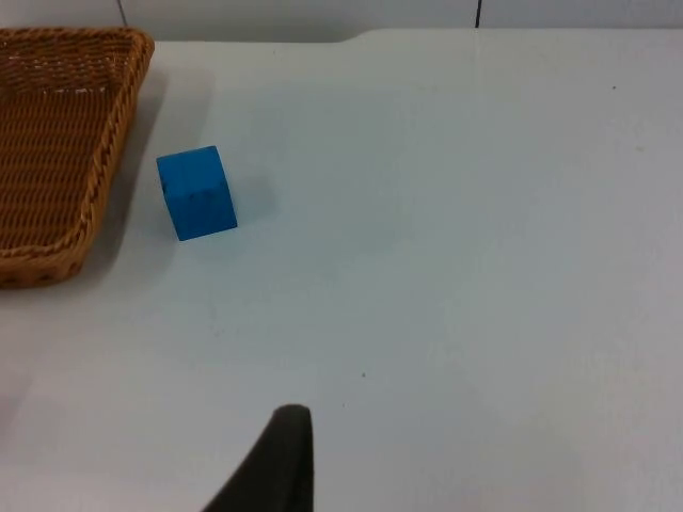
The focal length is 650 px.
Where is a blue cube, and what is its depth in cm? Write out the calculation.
Position in the image: (195, 189)
Edges: (186, 151), (207, 234)
Apparent size = √((207 - 186)² + (234 - 151)²) = 86 px
Real size ≈ 6.8 cm
Depth = focal length · real size / apparent size = 650 · 6.8 / 86 = 51.4 cm
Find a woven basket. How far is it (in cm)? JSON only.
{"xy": [69, 80], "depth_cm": 63.8}
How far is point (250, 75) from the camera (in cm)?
67.8
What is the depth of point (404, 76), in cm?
66.6
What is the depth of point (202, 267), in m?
0.513
